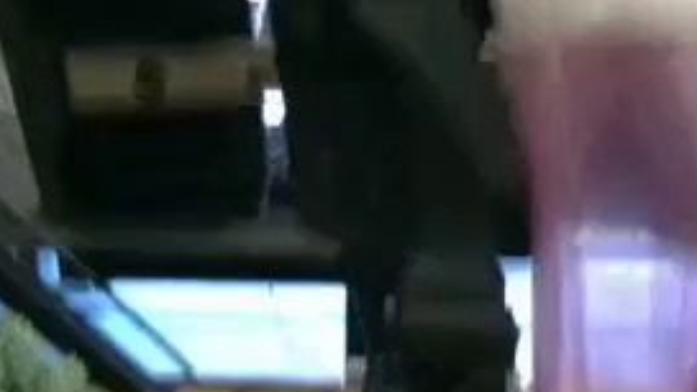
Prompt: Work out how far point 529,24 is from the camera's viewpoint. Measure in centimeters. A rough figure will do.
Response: Roughly 9 centimeters.

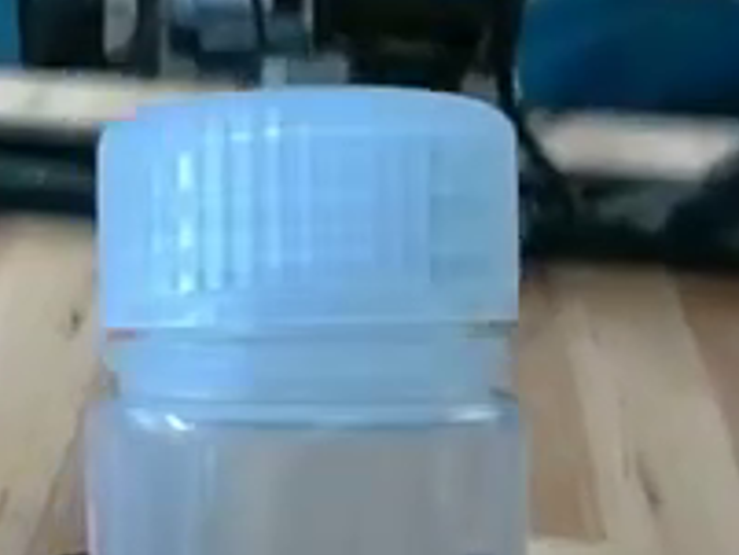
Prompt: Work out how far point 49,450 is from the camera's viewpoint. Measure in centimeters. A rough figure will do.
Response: Roughly 43 centimeters.

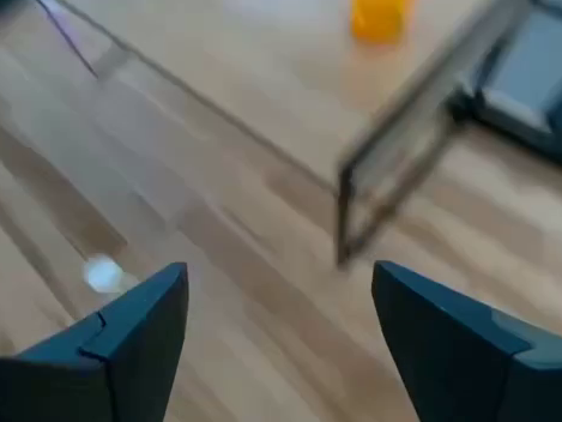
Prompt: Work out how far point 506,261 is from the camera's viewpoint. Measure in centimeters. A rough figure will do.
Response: Roughly 35 centimeters.

